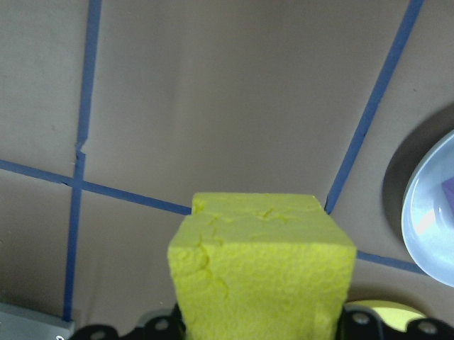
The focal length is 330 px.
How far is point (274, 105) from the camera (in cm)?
28.2
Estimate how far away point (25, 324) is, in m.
0.393
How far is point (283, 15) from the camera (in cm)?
25.5
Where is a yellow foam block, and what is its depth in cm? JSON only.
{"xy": [262, 265], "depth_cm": 10.7}
